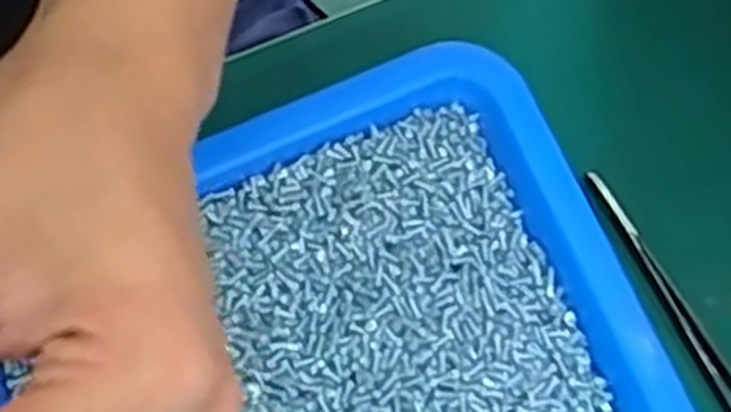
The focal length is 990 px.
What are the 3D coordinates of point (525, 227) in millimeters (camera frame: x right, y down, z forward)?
(45, 6, 282)

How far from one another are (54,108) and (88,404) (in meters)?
0.057

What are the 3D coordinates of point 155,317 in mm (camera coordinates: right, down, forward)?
(-34, 18, 160)

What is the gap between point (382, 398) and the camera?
269 mm

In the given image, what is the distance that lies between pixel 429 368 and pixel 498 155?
0.063m

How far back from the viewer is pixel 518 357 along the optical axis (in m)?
0.271

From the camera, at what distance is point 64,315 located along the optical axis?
0.520 ft

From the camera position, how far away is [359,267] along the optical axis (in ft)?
0.897

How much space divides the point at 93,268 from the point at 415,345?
0.126m

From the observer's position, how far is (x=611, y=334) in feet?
0.883

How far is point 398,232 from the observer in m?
0.278

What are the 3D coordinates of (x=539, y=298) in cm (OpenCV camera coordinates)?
(4.8, 2.6, 27.7)

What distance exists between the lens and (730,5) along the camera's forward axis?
328mm

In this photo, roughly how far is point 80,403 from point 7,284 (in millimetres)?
28

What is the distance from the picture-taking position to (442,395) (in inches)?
10.62

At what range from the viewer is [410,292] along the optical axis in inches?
10.78

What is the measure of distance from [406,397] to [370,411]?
0.011 metres

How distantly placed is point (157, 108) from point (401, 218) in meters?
0.102
